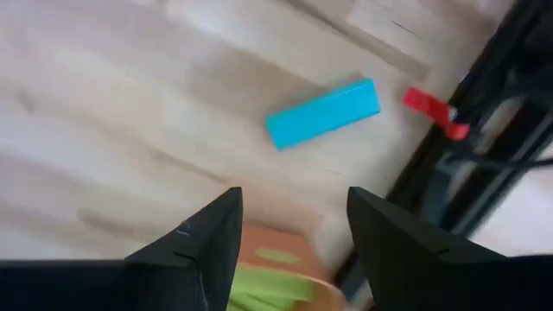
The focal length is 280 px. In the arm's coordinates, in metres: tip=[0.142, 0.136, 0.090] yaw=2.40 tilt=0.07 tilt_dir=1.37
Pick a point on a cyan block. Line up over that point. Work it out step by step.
Cyan block: pixel (322, 114)
Where the gripper would land: (285, 126)
Gap right in the picture ≈ 0.024 m
Gap up in the picture ≈ 0.009 m
Picture right, in the arm's axes = (cos(yaw), sin(yaw)) = (cos(2.40), sin(2.40)) = (-0.737, 0.675)
Picture up, in the arm's axes = (-sin(yaw), cos(yaw)) = (-0.675, -0.737)
Move = gap right × picture right + gap up × picture up = 0.024 × (-0.737, 0.675) + 0.009 × (-0.675, -0.737) = (-0.024, 0.010) m
Goal = tip + move = (0.142, 0.136) + (-0.024, 0.010) = (0.118, 0.146) m
Length of the move = √((-0.024)² + 0.010²) = 0.026 m
Lined up before moving (within 0.02 m)? 0.026 ≥ 0.02, so no
